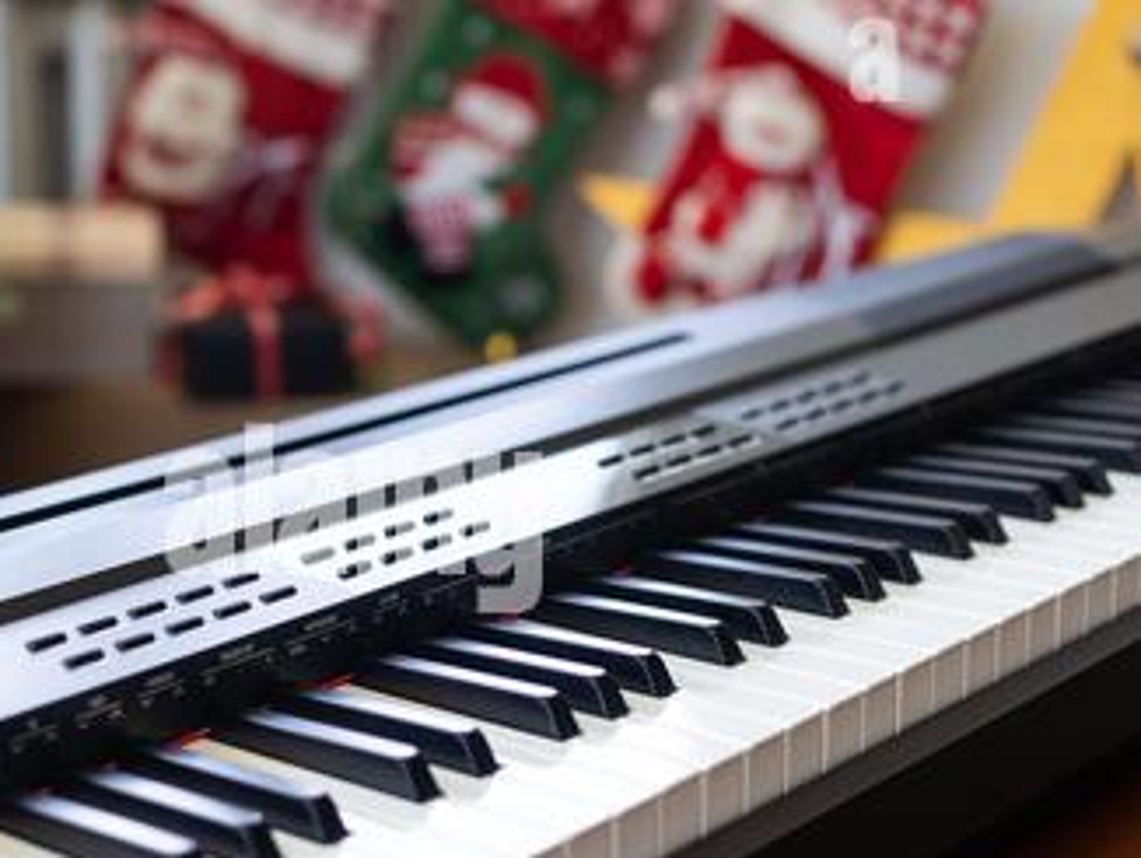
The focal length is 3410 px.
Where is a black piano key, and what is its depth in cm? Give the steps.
Pixel: (337, 754)
Edge pixels: (218, 733), (435, 782)
Size in the image = √((435 − 218)² + (782 − 733)²) = 222 px
Physical size ≈ 7.5 cm
Depth = focal length × physical size / size in the image = 3410 × 7.5 / 222 = 115.2 cm
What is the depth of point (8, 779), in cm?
113.8
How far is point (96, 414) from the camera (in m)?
2.171
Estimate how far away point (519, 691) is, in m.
1.176
